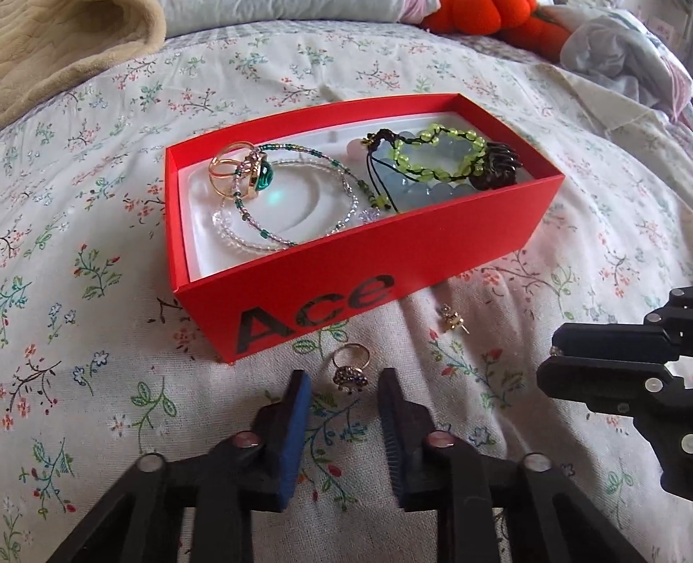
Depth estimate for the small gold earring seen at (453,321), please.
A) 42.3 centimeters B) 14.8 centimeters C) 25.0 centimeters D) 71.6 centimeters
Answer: B
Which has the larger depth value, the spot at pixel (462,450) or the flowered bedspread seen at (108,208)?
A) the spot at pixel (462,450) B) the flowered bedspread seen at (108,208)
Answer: B
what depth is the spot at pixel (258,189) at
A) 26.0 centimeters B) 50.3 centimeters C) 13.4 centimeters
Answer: C
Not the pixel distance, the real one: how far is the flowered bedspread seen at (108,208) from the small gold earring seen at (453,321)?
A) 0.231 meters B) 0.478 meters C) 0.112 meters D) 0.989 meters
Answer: A
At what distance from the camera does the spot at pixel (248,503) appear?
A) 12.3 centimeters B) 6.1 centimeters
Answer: B
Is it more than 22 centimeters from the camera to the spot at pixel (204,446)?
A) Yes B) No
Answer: B
